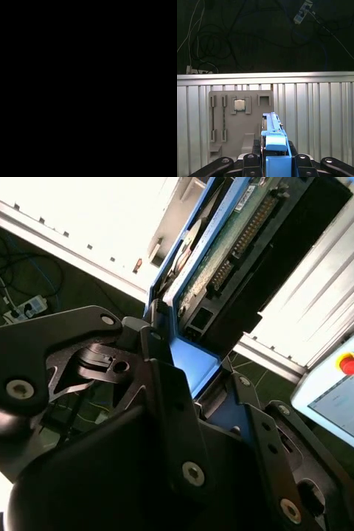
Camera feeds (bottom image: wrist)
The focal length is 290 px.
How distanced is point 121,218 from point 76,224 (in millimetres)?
70

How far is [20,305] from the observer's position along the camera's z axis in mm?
1361

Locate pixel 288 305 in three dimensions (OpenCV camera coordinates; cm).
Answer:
(18.7, -8.2, 49.9)

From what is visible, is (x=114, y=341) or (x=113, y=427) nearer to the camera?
(x=113, y=427)

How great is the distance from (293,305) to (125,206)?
0.313 meters

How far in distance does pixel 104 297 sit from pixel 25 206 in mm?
951

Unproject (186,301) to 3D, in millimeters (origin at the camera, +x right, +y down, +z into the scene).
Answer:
(5, -26, 146)

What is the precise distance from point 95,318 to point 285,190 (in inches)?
3.26

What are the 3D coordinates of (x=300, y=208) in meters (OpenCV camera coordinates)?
(0.044, -0.053, 0.107)

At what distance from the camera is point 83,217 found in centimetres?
42.8

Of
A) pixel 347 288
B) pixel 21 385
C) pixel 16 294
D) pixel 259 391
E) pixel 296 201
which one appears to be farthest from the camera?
pixel 259 391

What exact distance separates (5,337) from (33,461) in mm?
36

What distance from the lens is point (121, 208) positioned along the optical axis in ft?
1.385

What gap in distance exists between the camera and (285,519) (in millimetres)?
70

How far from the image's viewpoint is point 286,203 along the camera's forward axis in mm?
108

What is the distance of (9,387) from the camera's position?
2.58 inches

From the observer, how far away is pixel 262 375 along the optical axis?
160.4cm

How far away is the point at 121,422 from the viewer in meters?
0.077

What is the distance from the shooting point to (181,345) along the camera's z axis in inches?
5.08

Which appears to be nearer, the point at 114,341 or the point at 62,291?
the point at 114,341

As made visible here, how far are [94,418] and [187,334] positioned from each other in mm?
1698

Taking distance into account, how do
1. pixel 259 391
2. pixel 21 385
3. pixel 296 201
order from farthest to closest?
pixel 259 391 → pixel 296 201 → pixel 21 385

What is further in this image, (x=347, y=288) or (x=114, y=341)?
(x=347, y=288)
